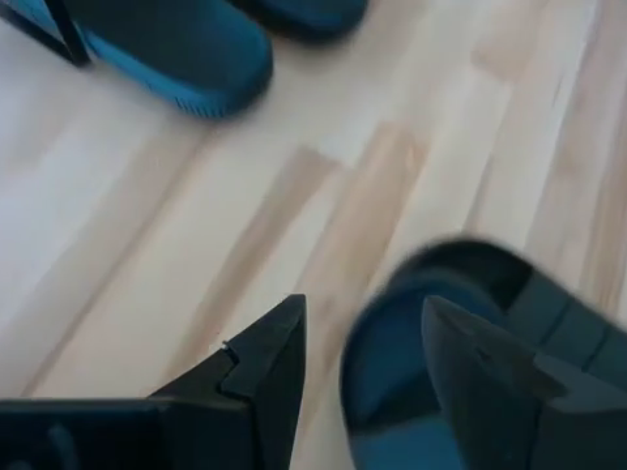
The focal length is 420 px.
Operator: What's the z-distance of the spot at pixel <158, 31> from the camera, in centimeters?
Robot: 28.5 centimeters, roughly.
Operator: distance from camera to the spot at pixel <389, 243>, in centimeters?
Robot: That's 30.1 centimeters.
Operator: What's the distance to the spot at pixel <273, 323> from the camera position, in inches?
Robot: That's 3.4 inches.
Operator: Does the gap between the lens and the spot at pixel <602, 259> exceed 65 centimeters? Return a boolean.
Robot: false
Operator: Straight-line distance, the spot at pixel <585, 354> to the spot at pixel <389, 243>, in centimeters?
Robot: It comes to 13.6 centimeters.
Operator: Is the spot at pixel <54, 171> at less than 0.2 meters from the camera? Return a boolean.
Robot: false
